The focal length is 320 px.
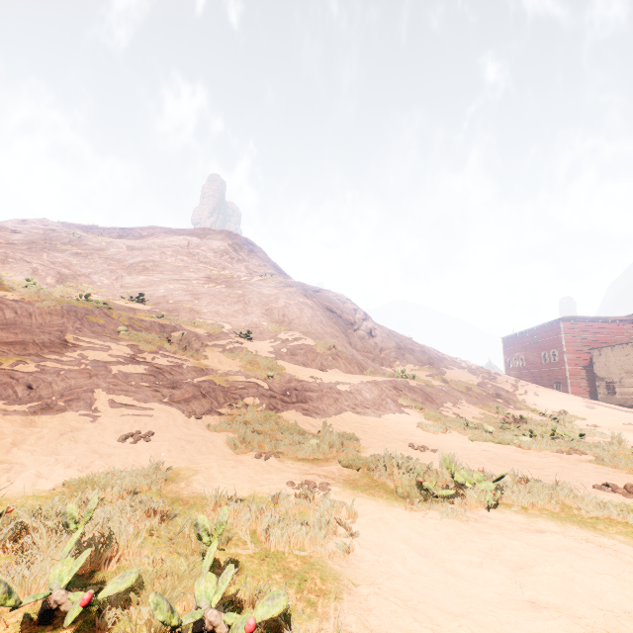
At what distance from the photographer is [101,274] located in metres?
20.8

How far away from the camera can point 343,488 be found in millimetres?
4066

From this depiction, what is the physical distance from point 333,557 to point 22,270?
23395mm

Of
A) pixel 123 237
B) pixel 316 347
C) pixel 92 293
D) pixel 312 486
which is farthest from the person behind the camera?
pixel 123 237

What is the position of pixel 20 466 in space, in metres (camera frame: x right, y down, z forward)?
(-3.83, 1.94, 4.09)

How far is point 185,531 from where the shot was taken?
2543 mm

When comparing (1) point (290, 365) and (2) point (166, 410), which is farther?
(1) point (290, 365)

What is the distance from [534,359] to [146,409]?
52305 mm

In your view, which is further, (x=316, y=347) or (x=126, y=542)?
(x=316, y=347)

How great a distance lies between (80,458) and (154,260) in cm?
2356

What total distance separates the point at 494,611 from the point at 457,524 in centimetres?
132

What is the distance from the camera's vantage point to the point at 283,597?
1585mm

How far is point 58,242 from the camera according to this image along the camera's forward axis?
83.1ft

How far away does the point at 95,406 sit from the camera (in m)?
6.69

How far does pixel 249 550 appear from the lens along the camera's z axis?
2.35m

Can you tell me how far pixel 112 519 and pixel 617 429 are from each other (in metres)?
19.0

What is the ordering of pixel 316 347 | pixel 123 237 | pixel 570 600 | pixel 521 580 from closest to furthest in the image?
pixel 570 600 < pixel 521 580 < pixel 316 347 < pixel 123 237

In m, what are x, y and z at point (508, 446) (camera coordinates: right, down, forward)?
(4.81, 3.25, 7.92)

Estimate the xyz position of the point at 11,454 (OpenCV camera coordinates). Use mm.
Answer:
(-4244, 1919, 4402)

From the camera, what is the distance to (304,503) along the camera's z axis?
326 cm

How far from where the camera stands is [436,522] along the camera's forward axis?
3078 millimetres

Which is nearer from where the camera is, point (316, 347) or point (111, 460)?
point (111, 460)

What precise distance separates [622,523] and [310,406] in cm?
717
